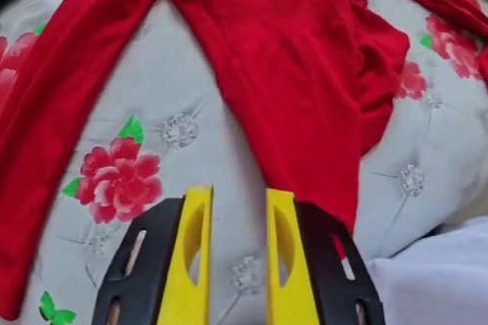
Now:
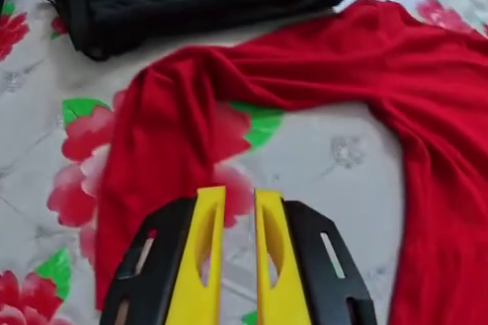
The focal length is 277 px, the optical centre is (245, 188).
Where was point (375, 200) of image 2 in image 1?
[167, 54]
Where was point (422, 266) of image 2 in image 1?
[229, 94]
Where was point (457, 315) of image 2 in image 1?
[296, 134]
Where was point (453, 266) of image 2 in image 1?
[273, 87]
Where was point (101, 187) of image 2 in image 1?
out of view
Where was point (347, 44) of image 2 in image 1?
out of view
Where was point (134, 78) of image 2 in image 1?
out of view
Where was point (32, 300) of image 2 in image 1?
out of view
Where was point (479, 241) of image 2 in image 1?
[307, 59]
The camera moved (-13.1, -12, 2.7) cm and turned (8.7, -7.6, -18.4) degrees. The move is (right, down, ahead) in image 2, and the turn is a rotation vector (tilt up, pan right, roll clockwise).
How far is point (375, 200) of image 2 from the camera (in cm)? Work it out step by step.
Match in image 1: (167, 54)
Lens distortion: too large to triangulate
Estimated depth ≈ 25.4 cm
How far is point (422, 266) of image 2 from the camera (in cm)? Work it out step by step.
Match in image 1: (229, 94)
Lens distortion: too large to triangulate
Estimated depth ≈ 23.1 cm
